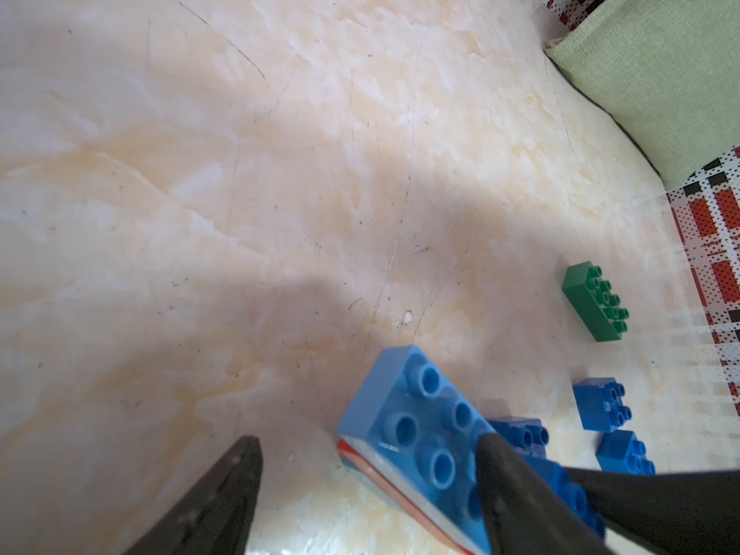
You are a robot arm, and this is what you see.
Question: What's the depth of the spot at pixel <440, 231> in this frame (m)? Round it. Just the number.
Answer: 0.21

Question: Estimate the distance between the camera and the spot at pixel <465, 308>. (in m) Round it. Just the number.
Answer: 0.21

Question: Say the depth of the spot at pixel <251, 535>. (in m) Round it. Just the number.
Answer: 0.11

